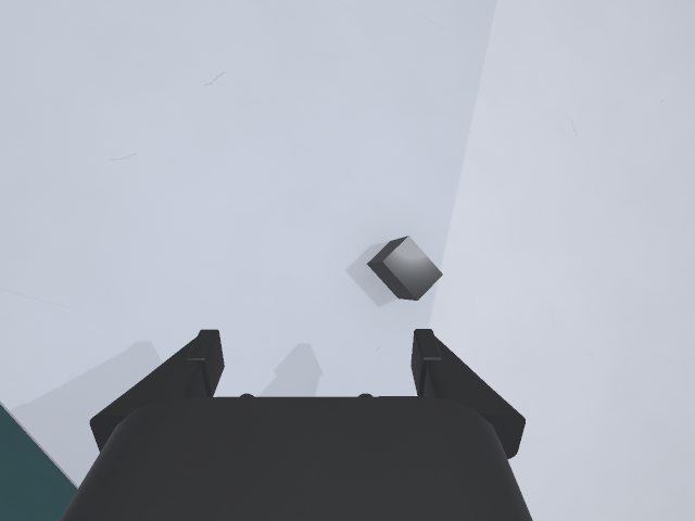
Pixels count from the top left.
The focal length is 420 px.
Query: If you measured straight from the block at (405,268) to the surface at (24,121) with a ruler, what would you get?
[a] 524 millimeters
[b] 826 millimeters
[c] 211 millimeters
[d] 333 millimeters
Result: [c] 211 millimeters
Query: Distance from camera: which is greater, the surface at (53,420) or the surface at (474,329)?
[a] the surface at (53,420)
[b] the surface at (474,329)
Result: [b] the surface at (474,329)
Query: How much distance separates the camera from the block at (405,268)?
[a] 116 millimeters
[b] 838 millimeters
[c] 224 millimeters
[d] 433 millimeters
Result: [c] 224 millimeters
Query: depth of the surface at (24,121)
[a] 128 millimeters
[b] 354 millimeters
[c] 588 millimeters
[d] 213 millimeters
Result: [d] 213 millimeters
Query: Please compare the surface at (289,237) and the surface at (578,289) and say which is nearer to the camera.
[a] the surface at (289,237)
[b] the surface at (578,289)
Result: [a] the surface at (289,237)
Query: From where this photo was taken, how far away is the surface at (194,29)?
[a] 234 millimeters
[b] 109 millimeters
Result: [a] 234 millimeters
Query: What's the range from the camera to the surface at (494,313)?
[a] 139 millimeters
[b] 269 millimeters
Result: [b] 269 millimeters
